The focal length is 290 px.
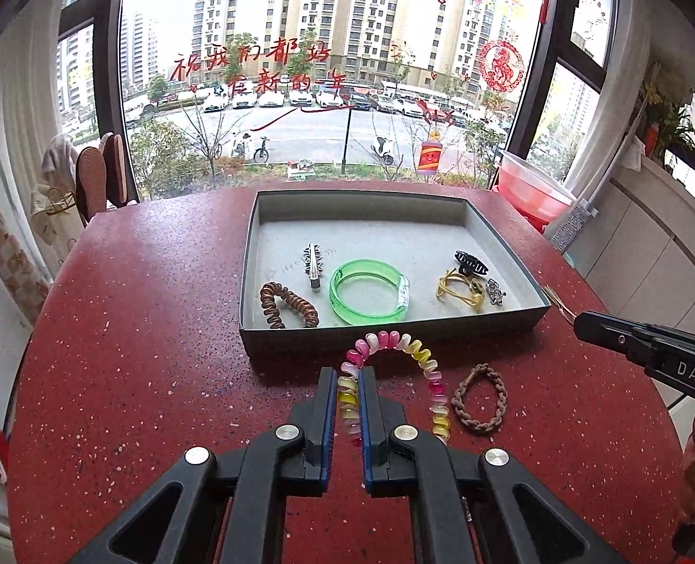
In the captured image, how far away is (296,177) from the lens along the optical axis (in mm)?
1139

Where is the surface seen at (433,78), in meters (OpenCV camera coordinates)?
(0.337, -0.812, 0.918)

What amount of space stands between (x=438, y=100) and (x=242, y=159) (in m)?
0.821

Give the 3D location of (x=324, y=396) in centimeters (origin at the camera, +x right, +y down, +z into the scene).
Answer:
(-0.8, 4.0, 9.7)

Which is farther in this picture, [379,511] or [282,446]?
[379,511]

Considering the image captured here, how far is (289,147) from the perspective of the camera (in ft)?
3.412

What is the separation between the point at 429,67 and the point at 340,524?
50.45 inches

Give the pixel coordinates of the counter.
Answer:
(155, 332)

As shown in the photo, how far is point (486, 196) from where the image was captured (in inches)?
20.24

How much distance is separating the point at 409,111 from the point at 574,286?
3.151 feet

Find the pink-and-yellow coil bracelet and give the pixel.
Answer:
(395,344)

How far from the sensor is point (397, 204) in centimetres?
37.8

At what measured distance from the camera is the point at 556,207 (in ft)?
2.968

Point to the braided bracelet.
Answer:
(480, 398)

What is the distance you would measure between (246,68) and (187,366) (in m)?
1.031

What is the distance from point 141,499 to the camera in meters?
0.044

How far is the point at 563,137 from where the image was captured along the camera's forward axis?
1128mm

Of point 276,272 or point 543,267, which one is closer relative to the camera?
point 276,272

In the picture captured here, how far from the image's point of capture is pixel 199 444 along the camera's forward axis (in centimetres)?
15.7

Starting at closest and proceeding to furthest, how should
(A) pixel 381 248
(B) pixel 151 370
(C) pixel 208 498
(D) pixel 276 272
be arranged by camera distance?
(C) pixel 208 498 < (B) pixel 151 370 < (D) pixel 276 272 < (A) pixel 381 248
